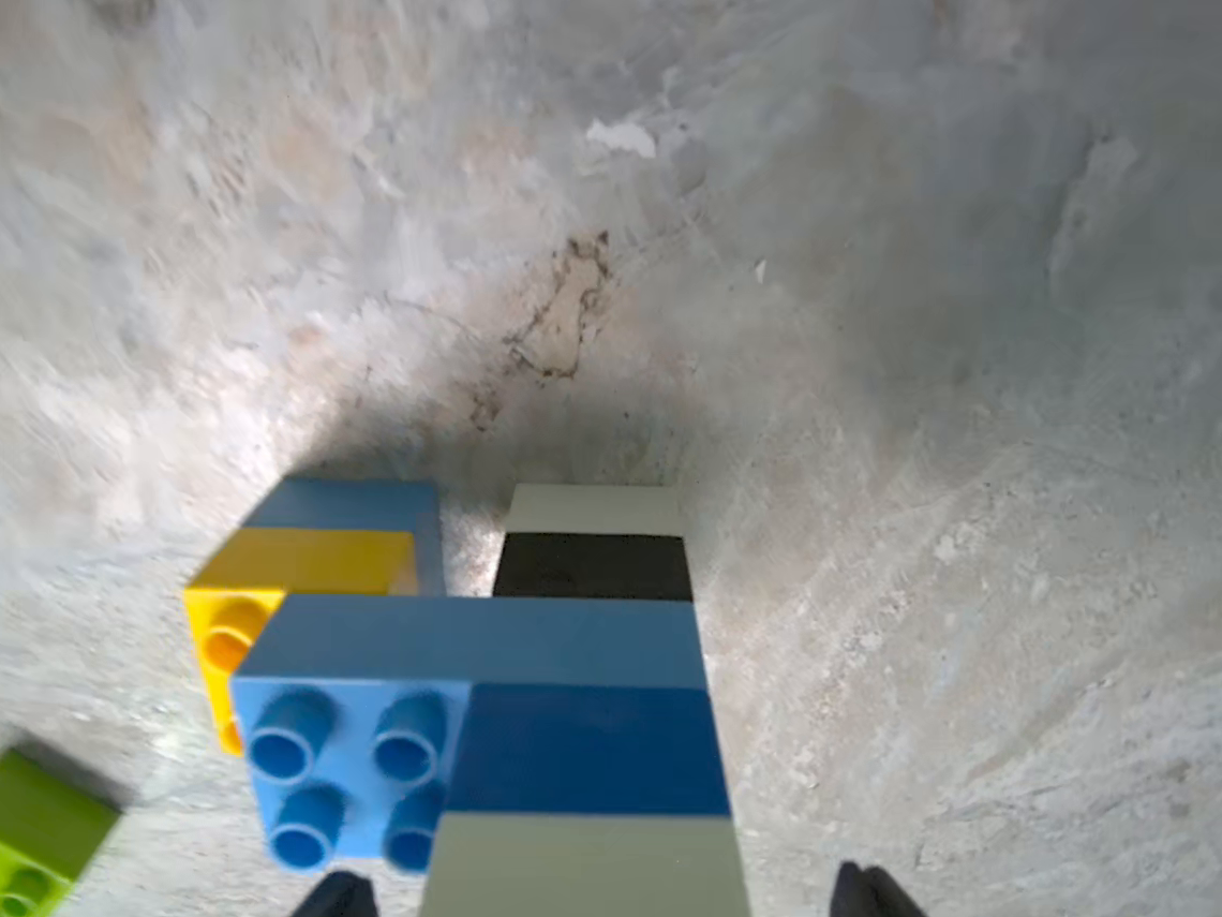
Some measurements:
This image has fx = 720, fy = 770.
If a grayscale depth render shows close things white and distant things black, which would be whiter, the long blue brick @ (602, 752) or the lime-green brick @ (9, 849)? The long blue brick
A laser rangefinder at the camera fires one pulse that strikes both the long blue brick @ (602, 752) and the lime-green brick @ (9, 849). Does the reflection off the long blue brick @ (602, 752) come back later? No
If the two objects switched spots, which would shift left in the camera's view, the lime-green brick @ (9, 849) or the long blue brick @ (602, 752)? The long blue brick
